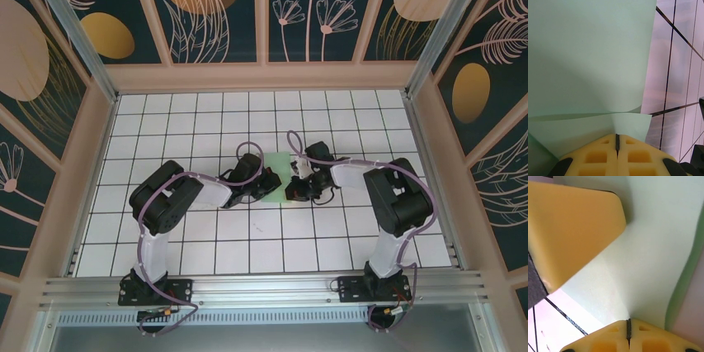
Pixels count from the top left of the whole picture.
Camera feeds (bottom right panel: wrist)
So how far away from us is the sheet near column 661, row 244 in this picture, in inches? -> 2.8 in
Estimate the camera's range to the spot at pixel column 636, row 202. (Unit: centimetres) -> 7.5 cm
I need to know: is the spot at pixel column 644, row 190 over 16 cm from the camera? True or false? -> false
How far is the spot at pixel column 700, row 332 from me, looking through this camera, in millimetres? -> 70 mm
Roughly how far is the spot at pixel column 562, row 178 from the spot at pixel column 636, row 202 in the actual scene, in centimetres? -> 5.4 cm
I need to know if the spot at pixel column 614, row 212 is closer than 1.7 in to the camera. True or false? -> false
